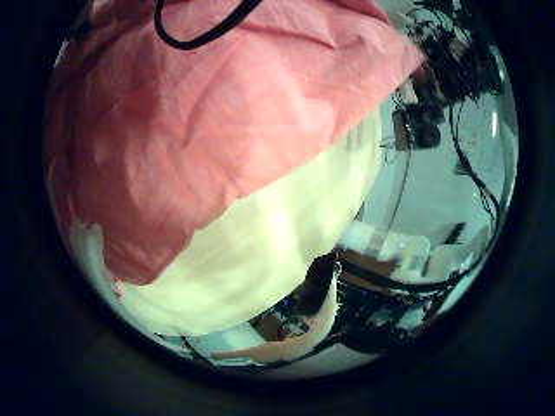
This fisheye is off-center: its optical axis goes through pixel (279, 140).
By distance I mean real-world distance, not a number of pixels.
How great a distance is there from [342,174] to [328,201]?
61 mm

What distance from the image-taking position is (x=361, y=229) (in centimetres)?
30.0

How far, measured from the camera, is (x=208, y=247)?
0.089 metres

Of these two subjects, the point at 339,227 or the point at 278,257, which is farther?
the point at 339,227

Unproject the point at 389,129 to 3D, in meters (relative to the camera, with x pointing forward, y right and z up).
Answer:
(0.759, 0.783, 0.081)

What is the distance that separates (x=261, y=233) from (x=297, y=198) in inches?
2.40

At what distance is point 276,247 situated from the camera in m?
0.141

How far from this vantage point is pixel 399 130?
5.88 inches

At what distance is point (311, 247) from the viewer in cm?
19.7

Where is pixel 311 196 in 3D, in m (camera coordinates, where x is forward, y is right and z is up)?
(0.176, 0.045, -0.081)

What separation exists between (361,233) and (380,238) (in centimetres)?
6.1

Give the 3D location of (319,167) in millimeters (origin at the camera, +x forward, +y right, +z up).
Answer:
(183, 58, -39)

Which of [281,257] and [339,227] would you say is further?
[339,227]

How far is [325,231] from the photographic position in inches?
8.74

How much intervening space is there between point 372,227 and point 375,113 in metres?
0.381

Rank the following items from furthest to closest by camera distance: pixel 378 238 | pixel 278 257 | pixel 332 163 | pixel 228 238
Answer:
pixel 378 238
pixel 332 163
pixel 278 257
pixel 228 238

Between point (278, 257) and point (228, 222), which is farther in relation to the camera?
point (278, 257)

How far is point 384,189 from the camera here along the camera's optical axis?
3.036 ft

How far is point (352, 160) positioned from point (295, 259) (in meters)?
0.229

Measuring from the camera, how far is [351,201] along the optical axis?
0.295 m

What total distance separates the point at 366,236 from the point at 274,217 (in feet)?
1.136

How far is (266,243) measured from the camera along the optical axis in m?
0.130

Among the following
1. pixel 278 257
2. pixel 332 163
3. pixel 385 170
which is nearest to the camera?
pixel 278 257
